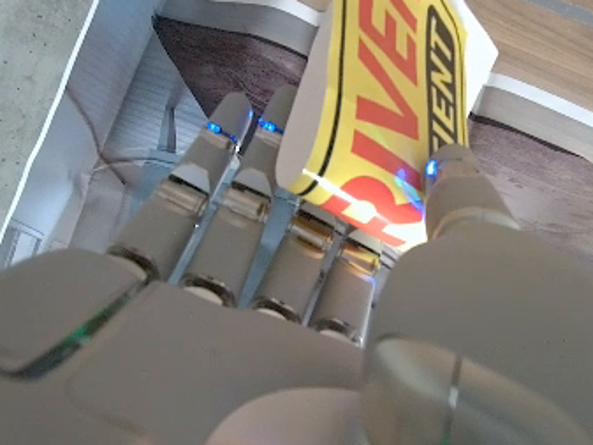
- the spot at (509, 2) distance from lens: 33 centimetres
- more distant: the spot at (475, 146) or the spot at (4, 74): the spot at (4, 74)
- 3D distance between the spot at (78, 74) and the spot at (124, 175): 14 centimetres
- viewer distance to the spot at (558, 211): 49 centimetres
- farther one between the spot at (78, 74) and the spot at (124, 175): the spot at (124, 175)
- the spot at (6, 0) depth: 53 centimetres
